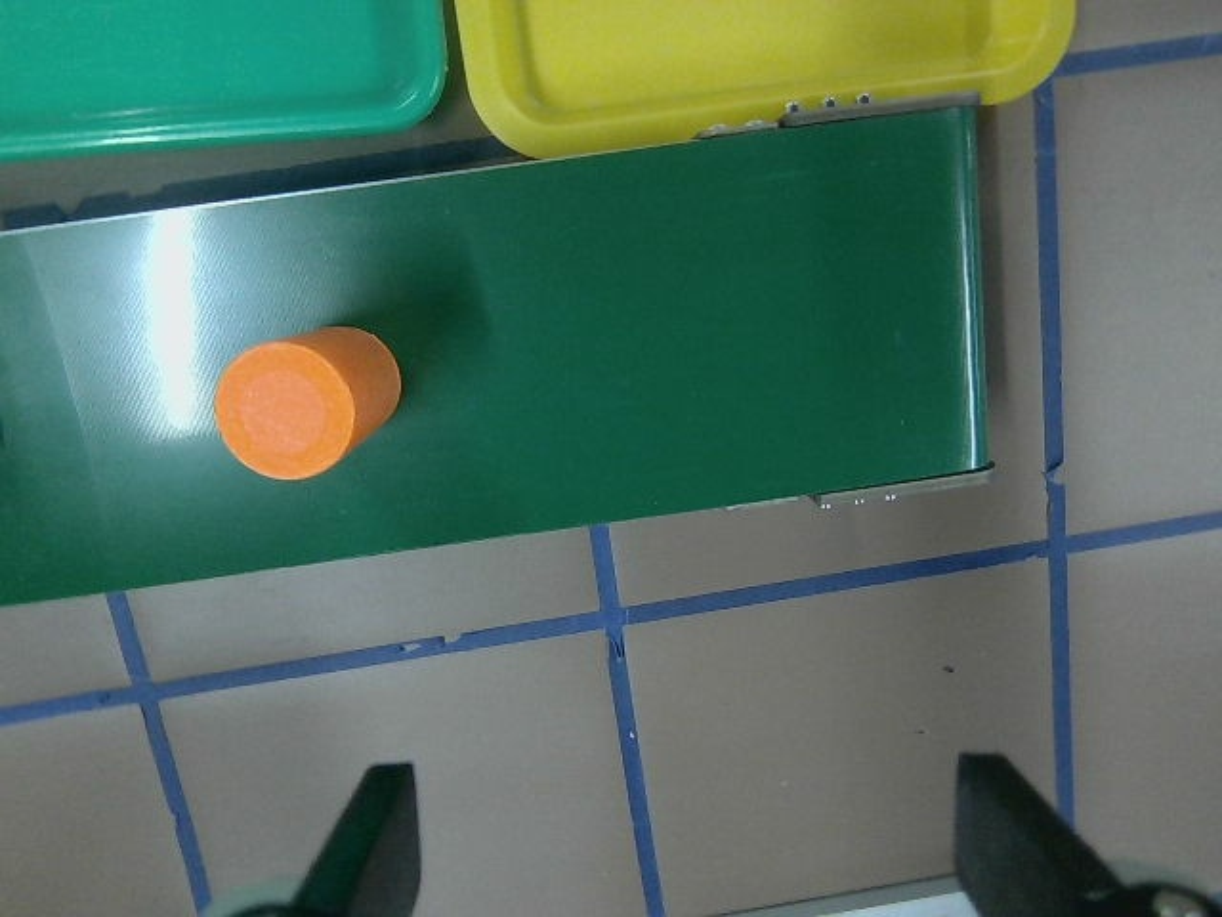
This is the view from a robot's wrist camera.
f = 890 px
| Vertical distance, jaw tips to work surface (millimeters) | 290 |
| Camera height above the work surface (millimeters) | 432 |
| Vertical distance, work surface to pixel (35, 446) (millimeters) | 69 |
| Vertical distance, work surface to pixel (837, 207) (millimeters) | 69 |
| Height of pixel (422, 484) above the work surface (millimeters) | 72 |
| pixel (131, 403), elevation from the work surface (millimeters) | 69 |
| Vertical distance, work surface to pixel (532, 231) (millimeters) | 69 |
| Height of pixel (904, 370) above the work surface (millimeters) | 71 |
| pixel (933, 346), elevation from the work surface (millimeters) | 71 |
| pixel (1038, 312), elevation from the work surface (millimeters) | 0 |
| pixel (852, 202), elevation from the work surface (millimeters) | 69 |
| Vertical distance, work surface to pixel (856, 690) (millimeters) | 0 |
